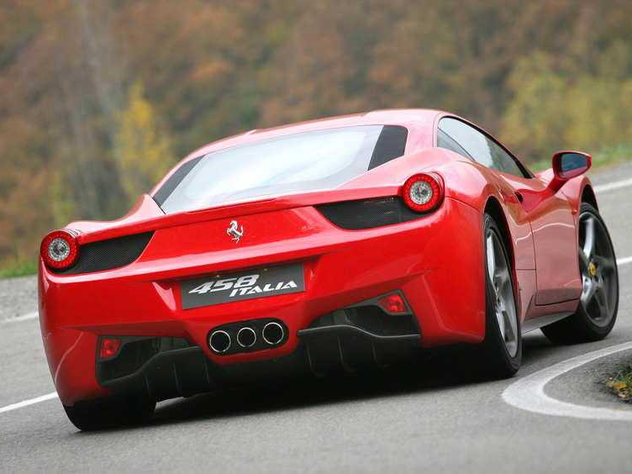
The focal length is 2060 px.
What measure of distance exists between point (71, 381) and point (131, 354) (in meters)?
0.38

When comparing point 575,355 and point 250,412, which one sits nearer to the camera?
point 250,412

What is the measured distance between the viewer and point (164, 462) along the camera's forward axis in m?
7.17

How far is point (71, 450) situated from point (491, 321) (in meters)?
1.83

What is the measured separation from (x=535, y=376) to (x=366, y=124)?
1.76 metres

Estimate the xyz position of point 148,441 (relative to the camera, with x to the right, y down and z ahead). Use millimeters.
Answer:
(-666, 813, 8188)

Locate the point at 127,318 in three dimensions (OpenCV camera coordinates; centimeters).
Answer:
(-78, 33, 849)

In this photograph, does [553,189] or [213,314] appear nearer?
[213,314]

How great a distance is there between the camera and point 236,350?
8430 millimetres

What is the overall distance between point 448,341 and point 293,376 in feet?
2.18

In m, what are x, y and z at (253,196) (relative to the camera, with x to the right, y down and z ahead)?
(-0.27, -0.18, 9.05)

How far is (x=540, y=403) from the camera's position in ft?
25.0

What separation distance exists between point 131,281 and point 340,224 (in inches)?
35.3

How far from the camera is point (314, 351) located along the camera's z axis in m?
8.43

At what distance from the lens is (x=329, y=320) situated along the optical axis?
8.31 meters

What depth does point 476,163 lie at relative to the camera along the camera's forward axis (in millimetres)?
9773

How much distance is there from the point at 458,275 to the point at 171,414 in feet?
6.76

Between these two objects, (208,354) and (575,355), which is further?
(575,355)

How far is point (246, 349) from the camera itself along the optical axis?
27.6 ft

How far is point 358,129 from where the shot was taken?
398 inches

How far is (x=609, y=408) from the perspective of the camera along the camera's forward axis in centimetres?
723
